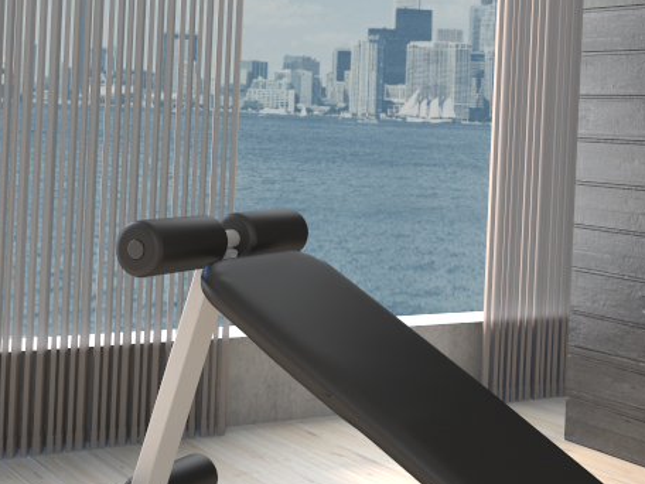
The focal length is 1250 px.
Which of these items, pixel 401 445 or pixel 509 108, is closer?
pixel 401 445

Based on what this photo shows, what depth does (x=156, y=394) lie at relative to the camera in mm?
3539

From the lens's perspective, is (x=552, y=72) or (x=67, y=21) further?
(x=552, y=72)

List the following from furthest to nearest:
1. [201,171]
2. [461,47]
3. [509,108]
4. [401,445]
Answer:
1. [461,47]
2. [509,108]
3. [201,171]
4. [401,445]

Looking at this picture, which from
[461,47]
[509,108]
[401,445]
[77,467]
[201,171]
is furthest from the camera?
[461,47]

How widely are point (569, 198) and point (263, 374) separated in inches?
48.3

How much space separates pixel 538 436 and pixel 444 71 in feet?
102

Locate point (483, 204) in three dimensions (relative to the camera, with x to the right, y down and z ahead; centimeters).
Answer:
(423, -98, 3293)

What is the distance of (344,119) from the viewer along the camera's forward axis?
107 feet

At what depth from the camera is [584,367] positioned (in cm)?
363

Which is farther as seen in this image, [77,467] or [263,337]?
[77,467]

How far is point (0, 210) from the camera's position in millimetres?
3267

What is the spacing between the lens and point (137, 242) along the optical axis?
5.96 ft

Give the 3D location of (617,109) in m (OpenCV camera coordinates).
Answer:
(0.83, -0.37, 3.48)

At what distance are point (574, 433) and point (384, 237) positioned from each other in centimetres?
2934

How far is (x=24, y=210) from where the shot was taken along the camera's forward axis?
332 cm

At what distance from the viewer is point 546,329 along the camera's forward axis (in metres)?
4.28

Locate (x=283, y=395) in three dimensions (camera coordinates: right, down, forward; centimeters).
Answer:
(-11, 46, 384)

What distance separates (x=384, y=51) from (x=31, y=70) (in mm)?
29670

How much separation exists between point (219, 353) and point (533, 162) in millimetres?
1248

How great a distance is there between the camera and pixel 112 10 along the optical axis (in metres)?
3.35

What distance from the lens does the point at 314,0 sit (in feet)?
106

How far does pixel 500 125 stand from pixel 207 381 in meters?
1.30
